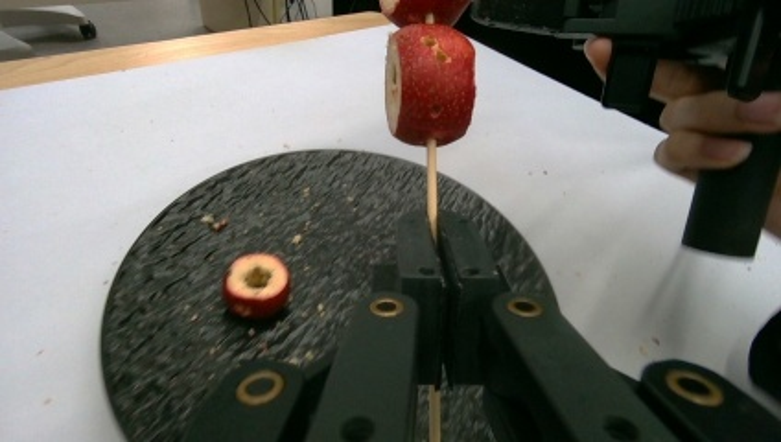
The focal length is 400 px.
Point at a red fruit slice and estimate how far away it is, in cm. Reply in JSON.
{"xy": [256, 280], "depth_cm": 18.2}
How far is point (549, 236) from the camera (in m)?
0.276
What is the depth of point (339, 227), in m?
0.233
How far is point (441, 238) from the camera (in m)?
0.095
